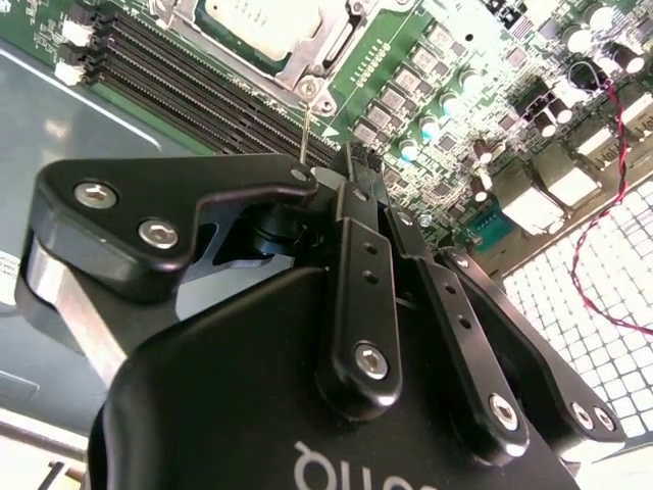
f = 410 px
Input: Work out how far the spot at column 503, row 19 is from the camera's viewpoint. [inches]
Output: 6.0 in.
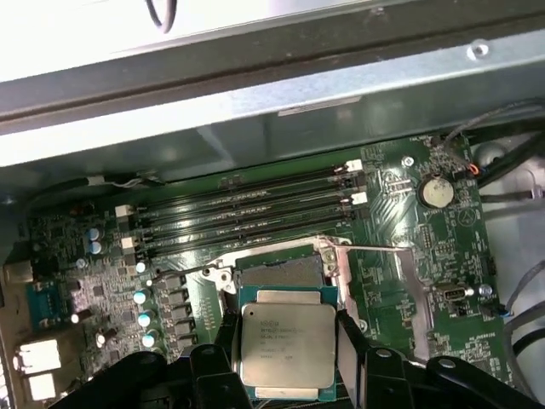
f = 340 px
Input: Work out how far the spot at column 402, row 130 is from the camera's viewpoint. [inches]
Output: 8.2 in.
